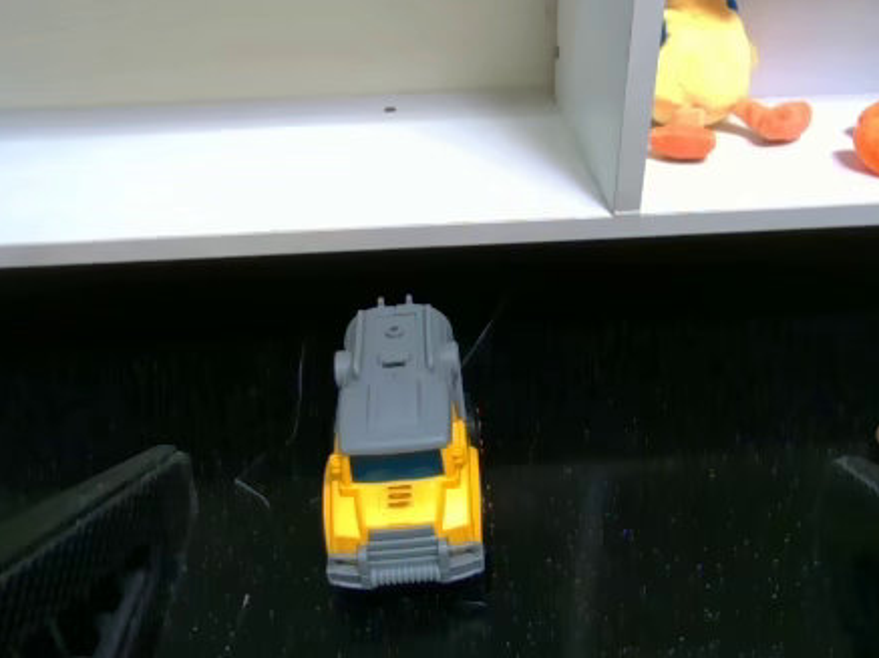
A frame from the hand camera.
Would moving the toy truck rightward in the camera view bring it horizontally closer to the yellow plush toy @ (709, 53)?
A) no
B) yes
B)

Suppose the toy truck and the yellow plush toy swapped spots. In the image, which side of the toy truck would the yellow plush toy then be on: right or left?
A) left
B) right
A)

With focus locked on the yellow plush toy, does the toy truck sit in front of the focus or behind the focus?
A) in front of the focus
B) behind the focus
A)

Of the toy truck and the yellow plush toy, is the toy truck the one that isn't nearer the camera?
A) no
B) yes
A)

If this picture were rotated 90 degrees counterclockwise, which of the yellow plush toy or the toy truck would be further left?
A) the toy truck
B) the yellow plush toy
B)

